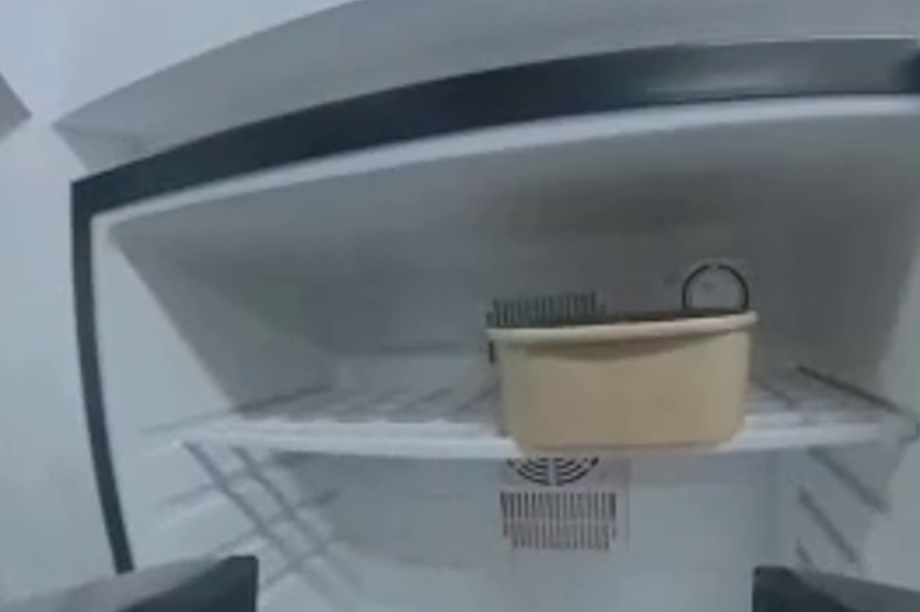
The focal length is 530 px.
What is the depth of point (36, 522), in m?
0.576
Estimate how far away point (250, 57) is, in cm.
54.5
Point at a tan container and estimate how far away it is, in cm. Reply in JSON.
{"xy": [624, 379], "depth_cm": 18.5}
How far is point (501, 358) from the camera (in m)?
0.209
